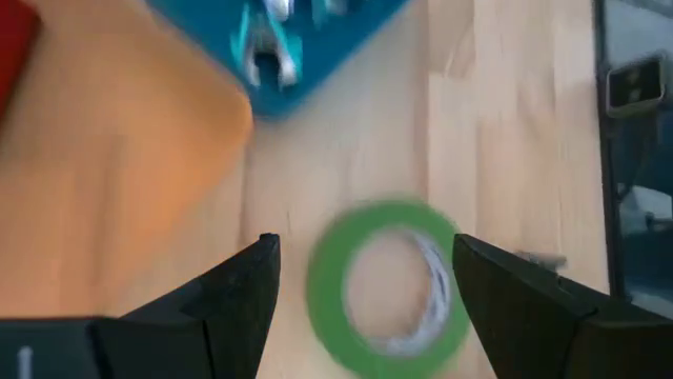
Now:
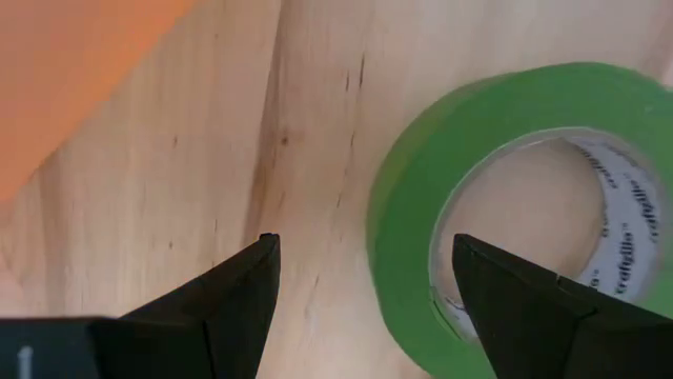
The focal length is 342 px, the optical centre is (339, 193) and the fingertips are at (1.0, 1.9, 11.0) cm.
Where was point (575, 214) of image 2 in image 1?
[410, 289]
